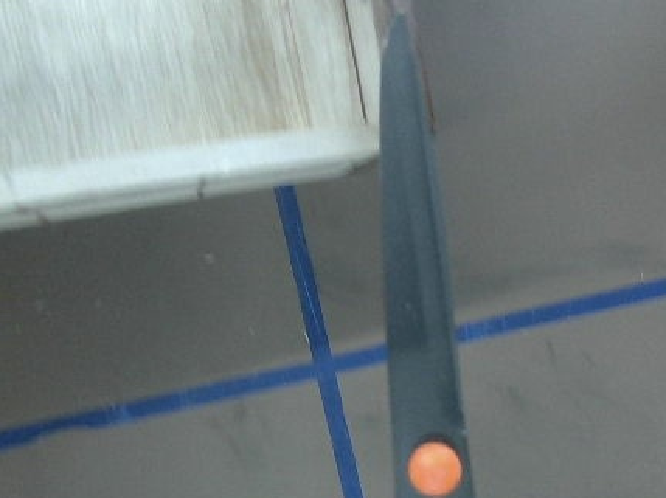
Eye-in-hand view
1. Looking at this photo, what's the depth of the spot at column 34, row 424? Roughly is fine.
Its depth is about 0.36 m.
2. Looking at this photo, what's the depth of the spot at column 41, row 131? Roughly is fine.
Its depth is about 0.25 m.
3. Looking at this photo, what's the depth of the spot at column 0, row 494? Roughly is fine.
Its depth is about 0.36 m.
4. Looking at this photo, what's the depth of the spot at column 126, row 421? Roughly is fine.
Its depth is about 0.37 m.
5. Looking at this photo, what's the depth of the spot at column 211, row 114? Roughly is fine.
Its depth is about 0.26 m.
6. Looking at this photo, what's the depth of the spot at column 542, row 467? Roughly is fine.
Its depth is about 0.38 m.
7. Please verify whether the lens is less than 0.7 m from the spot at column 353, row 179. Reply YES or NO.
YES.
